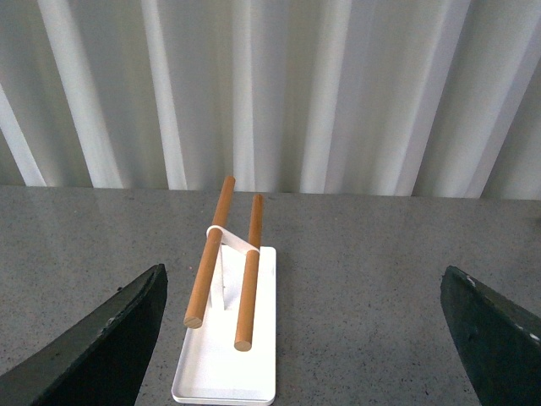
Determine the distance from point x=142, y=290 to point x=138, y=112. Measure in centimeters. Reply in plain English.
About 63.4 cm.
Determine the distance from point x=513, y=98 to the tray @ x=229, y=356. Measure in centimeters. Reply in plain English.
About 63.7 cm.
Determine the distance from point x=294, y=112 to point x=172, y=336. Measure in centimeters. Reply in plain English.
About 43.9 cm.
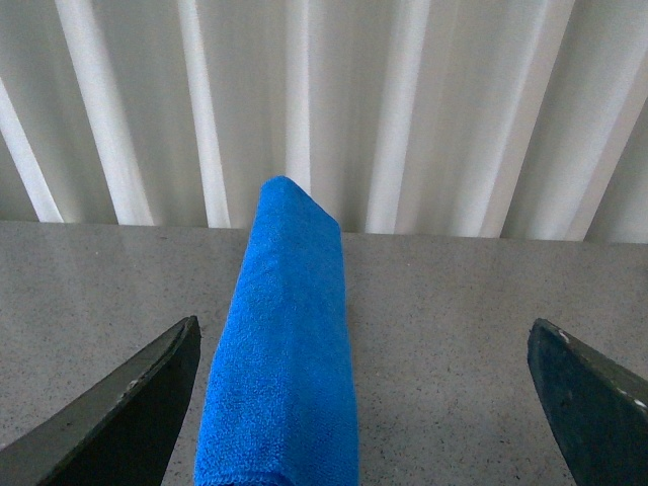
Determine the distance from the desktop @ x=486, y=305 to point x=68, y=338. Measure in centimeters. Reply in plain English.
About 52.9 cm.
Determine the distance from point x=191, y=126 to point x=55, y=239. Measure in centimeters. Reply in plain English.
About 29.3 cm.
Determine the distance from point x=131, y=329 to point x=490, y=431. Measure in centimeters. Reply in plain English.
About 41.3 cm.
